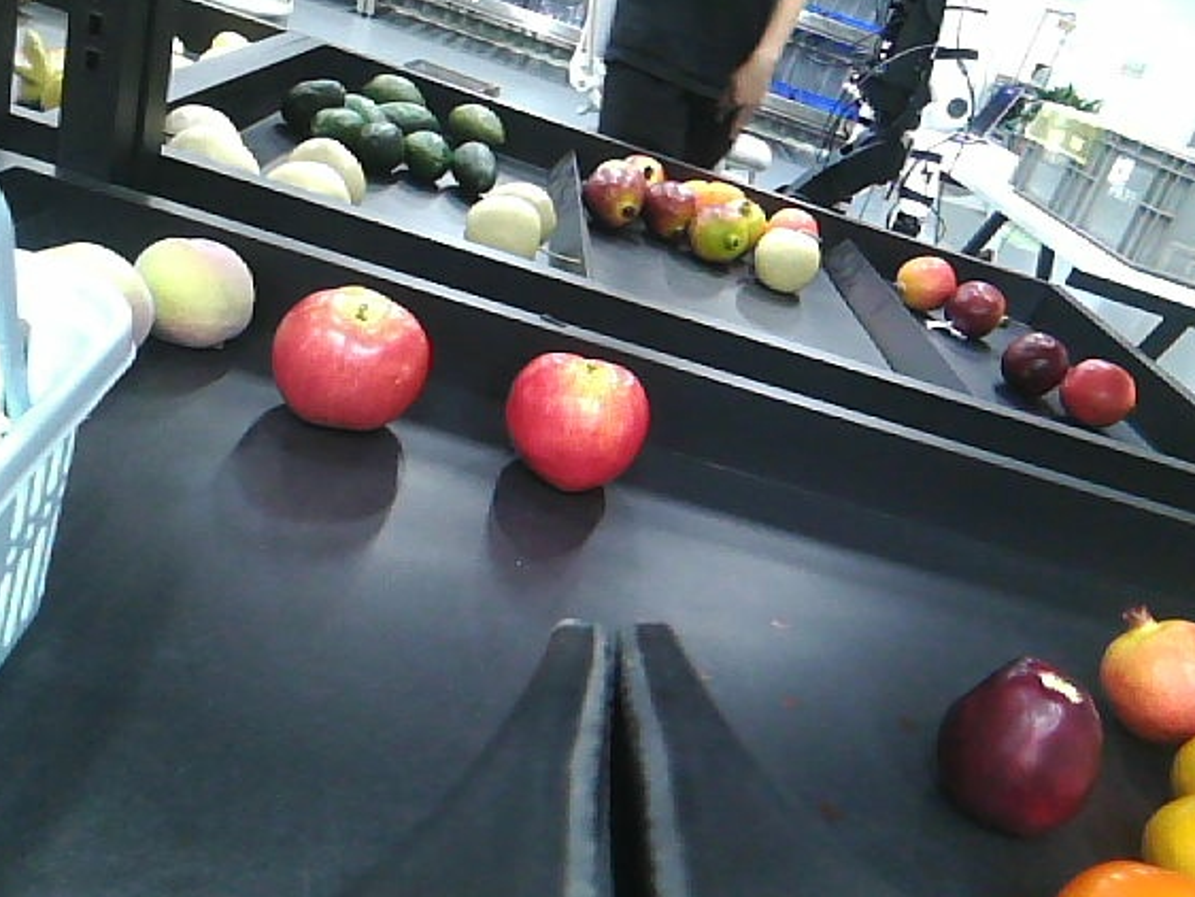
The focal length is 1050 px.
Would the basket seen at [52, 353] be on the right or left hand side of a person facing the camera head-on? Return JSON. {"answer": "right"}
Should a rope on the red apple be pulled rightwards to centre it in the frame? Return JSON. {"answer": "yes"}
